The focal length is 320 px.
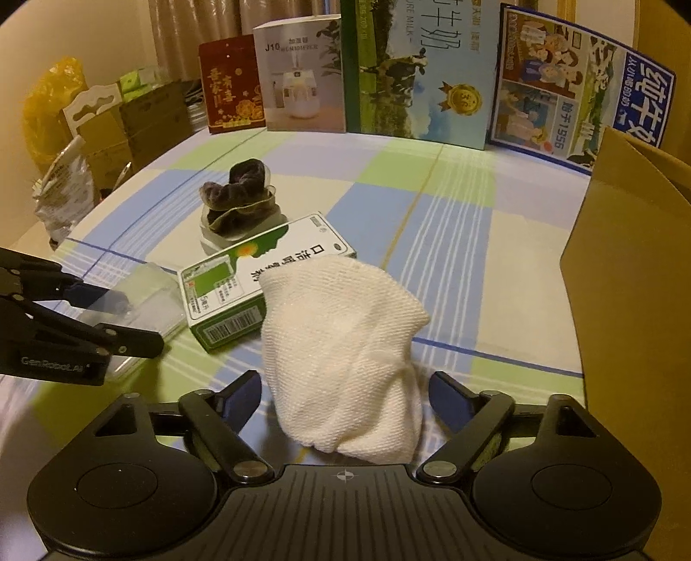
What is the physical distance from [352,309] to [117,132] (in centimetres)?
112.3

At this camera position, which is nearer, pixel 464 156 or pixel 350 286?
pixel 350 286

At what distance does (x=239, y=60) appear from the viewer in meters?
0.381

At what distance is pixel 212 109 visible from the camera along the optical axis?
0.440 m

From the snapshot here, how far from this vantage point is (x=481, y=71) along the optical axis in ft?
0.996

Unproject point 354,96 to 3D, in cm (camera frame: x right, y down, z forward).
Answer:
(1.3, -27.8, 38.2)

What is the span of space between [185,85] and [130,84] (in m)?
0.263

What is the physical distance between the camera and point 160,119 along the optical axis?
35.48 inches

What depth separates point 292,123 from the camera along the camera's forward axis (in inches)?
17.16

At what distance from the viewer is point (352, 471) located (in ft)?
0.189

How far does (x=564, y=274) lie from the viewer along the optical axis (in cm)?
21.8

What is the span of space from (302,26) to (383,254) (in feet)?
1.137

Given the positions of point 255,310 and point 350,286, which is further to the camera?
point 255,310

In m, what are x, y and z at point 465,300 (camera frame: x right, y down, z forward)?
(0.082, 0.002, 0.211)

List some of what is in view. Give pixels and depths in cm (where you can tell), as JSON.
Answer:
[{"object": "cardboard box", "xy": [635, 302]}, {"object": "white cloth", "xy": [346, 358], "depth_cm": 11.1}]

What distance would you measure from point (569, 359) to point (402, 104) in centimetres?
36.8

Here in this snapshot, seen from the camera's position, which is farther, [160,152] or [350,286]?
[160,152]

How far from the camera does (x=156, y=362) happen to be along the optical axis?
0.188m
